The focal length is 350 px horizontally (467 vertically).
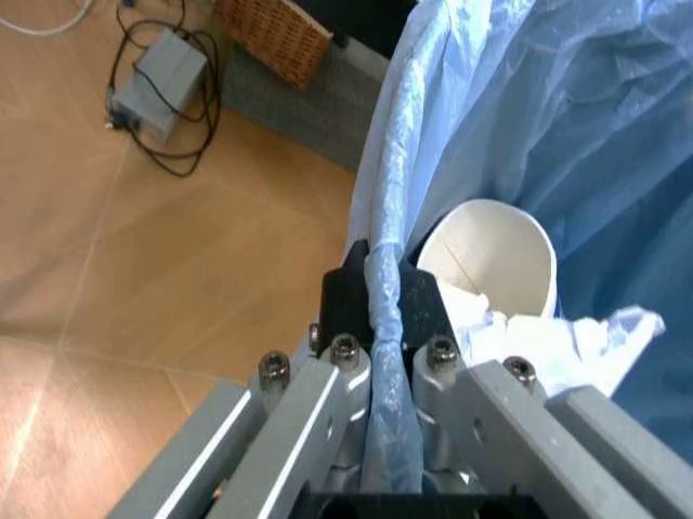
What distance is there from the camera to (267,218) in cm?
100.2

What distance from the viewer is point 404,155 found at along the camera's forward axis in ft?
0.383

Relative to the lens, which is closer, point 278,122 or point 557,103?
point 557,103

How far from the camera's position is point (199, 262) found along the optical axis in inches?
34.48

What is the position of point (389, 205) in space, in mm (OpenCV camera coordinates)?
(14, -13, 111)

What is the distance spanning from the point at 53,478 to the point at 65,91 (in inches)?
26.62

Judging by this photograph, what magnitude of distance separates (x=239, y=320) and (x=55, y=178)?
476 mm

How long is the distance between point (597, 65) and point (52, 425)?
881 mm

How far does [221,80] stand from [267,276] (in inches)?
19.77

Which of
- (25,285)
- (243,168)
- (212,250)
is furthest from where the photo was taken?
(243,168)

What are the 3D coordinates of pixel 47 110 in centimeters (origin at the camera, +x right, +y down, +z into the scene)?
(-70.8, -27.0, 83.1)

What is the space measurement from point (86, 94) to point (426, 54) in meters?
1.055

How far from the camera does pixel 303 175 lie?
111.1cm

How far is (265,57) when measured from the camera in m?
1.003

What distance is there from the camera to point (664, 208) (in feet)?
0.593

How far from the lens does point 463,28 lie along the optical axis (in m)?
0.141

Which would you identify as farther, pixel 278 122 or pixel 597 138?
pixel 278 122

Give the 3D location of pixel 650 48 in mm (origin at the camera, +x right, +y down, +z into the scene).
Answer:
(140, -73, 160)

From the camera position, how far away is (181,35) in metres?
1.074

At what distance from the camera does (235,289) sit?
2.932 feet

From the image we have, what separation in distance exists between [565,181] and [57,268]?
2.990ft

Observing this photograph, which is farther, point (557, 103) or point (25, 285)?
point (25, 285)

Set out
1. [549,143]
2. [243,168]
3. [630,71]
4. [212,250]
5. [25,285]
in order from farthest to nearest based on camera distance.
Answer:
[243,168]
[212,250]
[25,285]
[549,143]
[630,71]
